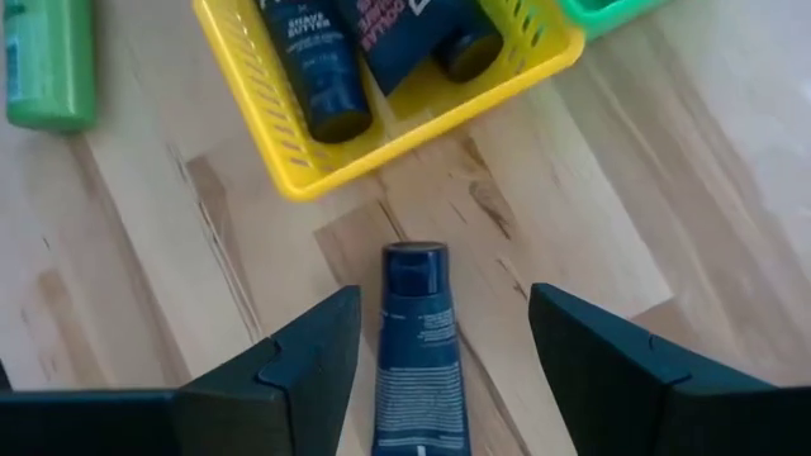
Pointing the fingers straight at the yellow basket located at <432, 103> calls for a shift of 0.002 metres to the left and 0.043 metres up.
The gripper's remaining advance to be level with the round cap located at <415, 260> is 0.053 metres.
Between the dark blue tube located at <421, 411> and the green bottle located at <48, 24>, the closer to the fingers is the dark blue tube.
The arm's lateral step to align the jaws with the round cap located at <415, 260> is 0.010 metres to the left.
